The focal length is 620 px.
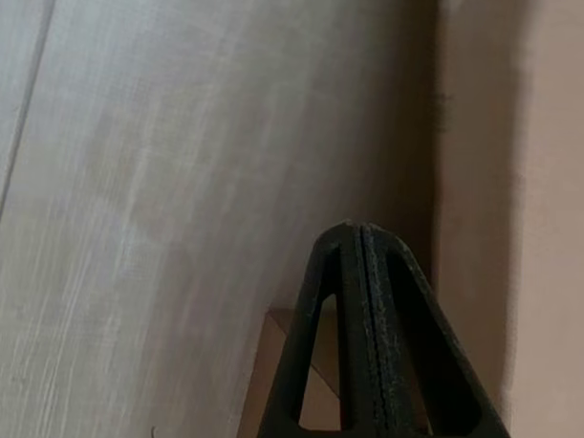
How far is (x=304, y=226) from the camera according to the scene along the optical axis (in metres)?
0.268

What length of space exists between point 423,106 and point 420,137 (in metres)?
0.014

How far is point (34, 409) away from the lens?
0.246 metres

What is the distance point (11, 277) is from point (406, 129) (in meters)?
0.173

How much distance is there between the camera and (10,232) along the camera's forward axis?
8.73 inches

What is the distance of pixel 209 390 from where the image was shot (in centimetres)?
27.8

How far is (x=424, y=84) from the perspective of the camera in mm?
275

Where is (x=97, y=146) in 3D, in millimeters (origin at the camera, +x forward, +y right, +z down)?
(221, -68, -25)

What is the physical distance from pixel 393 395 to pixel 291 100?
0.581 feet

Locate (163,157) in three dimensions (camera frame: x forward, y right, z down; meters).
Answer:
(0.232, -0.047, -0.022)

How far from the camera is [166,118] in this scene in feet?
0.746

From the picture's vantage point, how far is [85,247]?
23.2cm

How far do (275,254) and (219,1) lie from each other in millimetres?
103

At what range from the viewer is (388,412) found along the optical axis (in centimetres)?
8.2

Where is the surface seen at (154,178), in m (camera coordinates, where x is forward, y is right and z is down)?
(0.233, -0.051, -0.015)

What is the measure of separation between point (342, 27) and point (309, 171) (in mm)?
58

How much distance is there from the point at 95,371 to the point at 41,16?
0.446ft

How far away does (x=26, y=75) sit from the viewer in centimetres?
20.7
